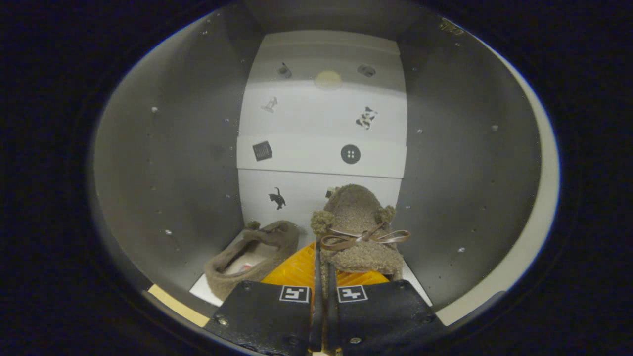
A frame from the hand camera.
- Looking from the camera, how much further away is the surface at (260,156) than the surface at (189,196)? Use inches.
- about 4.7 inches
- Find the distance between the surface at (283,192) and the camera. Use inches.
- about 11.9 inches
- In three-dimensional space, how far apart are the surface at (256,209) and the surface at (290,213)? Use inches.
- about 2.9 inches
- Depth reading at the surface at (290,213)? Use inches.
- about 12.2 inches
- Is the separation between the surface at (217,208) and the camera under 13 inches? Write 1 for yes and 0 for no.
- 1
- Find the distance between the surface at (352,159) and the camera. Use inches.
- about 11.2 inches
